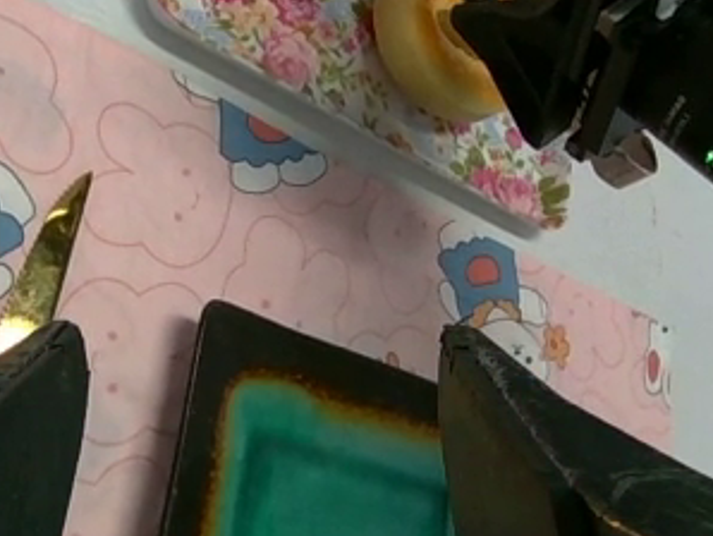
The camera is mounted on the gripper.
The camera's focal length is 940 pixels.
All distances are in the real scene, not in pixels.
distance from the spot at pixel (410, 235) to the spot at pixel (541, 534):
40.6 centimetres
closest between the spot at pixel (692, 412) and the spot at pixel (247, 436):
the spot at pixel (247, 436)
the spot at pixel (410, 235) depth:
49.2 centimetres
